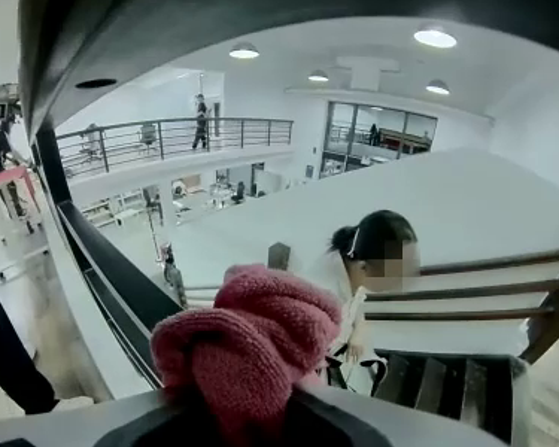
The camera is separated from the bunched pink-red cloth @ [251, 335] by 0.3 ft.
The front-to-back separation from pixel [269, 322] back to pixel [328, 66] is 20.9 ft.
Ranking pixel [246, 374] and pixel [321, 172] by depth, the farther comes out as pixel [321, 172].
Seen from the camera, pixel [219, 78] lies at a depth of 18.6 ft.
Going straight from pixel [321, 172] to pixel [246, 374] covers 30.2 ft.
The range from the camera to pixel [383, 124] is 23.5 ft.
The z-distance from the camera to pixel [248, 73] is 19.6 ft.
